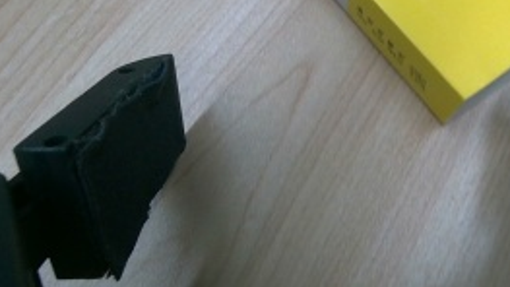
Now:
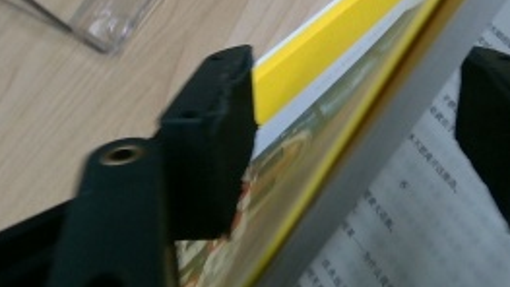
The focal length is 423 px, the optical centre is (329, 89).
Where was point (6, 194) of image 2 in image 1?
out of view
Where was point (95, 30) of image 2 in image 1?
out of view
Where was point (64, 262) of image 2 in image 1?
on the gripper
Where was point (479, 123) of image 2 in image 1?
on the gripper
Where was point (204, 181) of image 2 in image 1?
on the gripper
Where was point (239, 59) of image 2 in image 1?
on the gripper
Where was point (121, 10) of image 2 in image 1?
out of view
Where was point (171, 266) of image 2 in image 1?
on the gripper
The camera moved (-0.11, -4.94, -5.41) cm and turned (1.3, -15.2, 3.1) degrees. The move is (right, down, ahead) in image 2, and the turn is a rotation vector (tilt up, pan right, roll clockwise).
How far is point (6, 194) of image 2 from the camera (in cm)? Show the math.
Match in image 1: out of view, so can't triangulate
Depth by eye ≈ 21.0 cm
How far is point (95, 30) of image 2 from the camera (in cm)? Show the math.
Match in image 1: out of view, so can't triangulate
Depth by eye ≈ 24.1 cm
